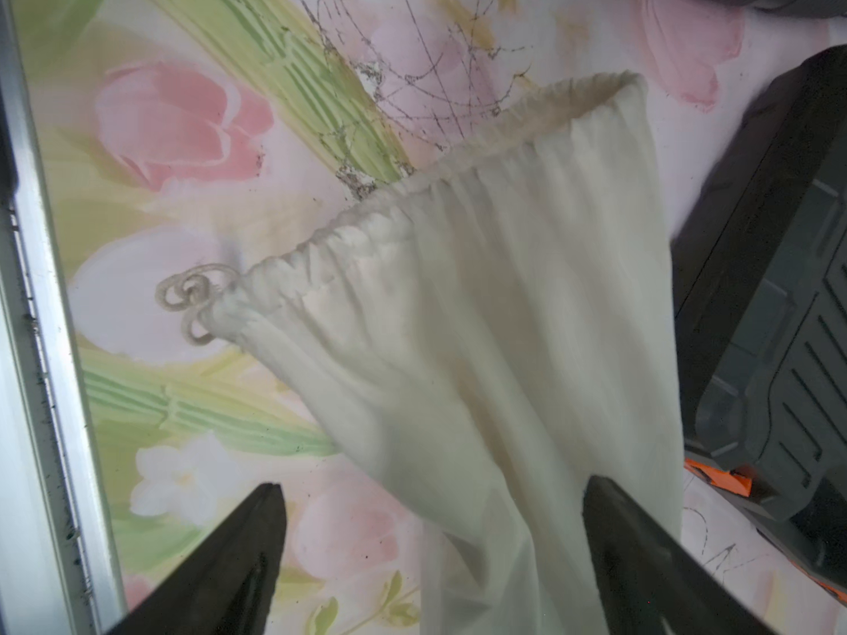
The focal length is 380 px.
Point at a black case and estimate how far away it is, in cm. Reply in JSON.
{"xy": [831, 231], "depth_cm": 21.8}
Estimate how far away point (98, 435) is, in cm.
16.7
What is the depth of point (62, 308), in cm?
15.9
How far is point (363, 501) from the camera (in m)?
0.215
